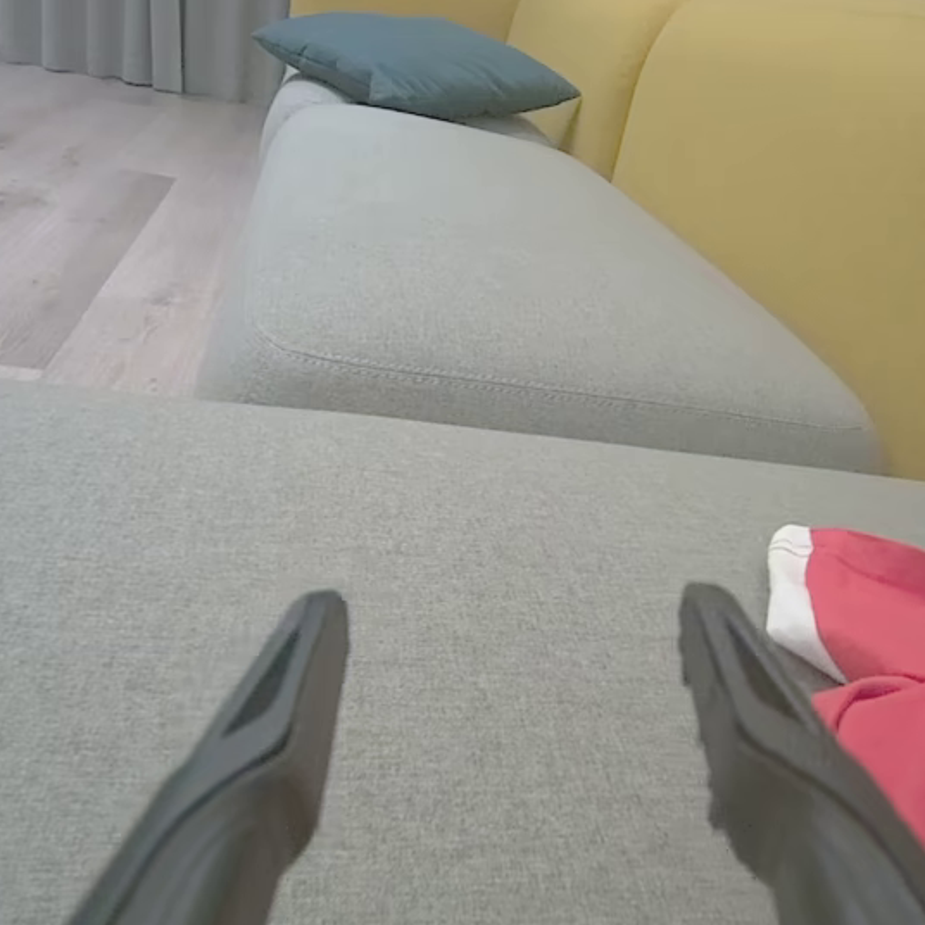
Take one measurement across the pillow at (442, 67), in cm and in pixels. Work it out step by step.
True size ≈ 64.8 cm
Opposite edges: (256, 34), (577, 92)
Apparent size = √((577 − 256)² + (92 − 34)²) = 326 px
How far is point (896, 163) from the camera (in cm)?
79.8
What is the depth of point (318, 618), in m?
0.098
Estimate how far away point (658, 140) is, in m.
1.370
